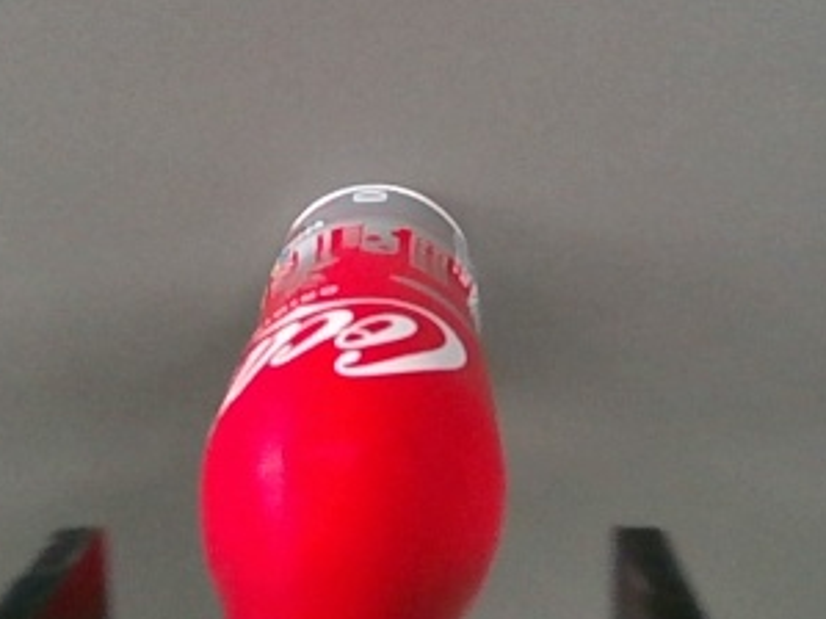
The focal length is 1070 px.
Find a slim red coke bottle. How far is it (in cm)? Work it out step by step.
Location: (354, 465)
Edge pixels: (203, 518), (498, 531)
Size in the image = √((498 − 203)² + (531 − 518)²) = 295 px
True size ≈ 4.6 cm
Depth = focal length × true size ÷ size in the image = 1070 × 4.6 ÷ 295 = 16.7 cm
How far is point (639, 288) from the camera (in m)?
0.289
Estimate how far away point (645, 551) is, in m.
0.133
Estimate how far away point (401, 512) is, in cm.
15.2
